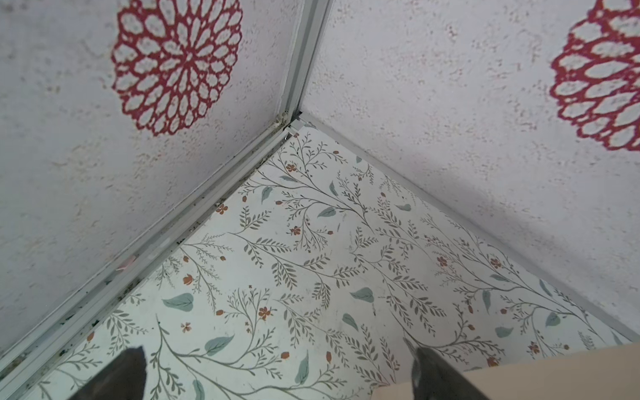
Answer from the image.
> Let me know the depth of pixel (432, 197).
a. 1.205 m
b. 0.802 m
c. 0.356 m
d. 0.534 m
d
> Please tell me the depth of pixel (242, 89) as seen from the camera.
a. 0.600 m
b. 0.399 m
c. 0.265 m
b
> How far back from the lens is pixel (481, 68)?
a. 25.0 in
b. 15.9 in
b
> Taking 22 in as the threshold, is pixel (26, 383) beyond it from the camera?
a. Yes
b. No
b
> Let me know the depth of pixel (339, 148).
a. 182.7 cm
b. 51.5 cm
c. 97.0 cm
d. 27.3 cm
b
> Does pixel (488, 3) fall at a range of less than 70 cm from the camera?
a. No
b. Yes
b
